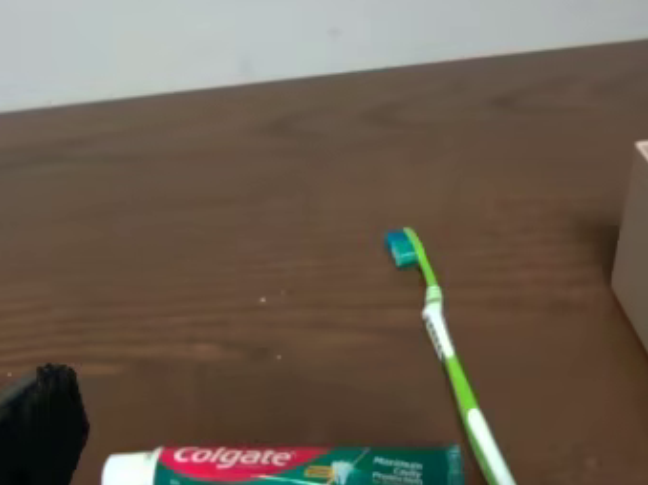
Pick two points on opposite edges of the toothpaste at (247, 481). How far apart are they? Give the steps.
Physical size ≈ 14.8 cm
Edges: (102, 481), (461, 481)
Size in pixels = 461 - 102 = 359 px
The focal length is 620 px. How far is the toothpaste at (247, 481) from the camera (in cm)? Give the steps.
Distance from the camera = focal length * physical size / size in pixels = 620 * 14.8 / 359 = 25.6 cm
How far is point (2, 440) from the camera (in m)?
0.07
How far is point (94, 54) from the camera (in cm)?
59.2
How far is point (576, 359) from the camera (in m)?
0.30
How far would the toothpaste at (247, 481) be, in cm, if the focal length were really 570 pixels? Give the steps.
Distance from the camera = focal length * physical size / size in pixels = 570 * 14.8 / 359 = 23.5 cm
